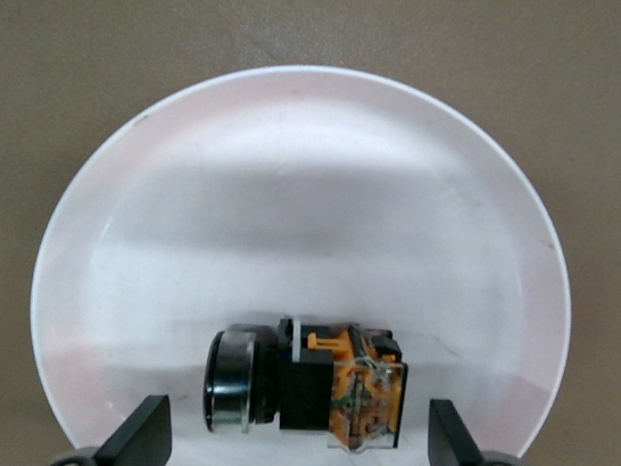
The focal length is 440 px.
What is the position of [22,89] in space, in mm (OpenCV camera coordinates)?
(-97, -48, 154)

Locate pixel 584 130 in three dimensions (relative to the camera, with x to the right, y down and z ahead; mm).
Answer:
(97, -37, 152)

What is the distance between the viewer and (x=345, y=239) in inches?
6.31

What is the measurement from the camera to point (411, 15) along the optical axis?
0.15m

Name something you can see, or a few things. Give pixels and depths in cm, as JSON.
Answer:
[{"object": "plate", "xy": [307, 202], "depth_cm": 15.8}, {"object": "switch", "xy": [307, 381], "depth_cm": 14.4}]

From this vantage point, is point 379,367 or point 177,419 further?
point 177,419

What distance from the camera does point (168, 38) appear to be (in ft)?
0.49

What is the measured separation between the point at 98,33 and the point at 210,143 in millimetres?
51

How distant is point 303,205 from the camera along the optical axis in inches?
6.21

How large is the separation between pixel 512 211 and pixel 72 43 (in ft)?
0.52

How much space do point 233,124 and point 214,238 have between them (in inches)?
1.62

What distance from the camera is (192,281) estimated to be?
165mm

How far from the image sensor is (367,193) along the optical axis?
156 mm

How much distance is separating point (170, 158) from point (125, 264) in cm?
4.3

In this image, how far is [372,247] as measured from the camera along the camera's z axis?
161 mm

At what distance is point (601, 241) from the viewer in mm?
160
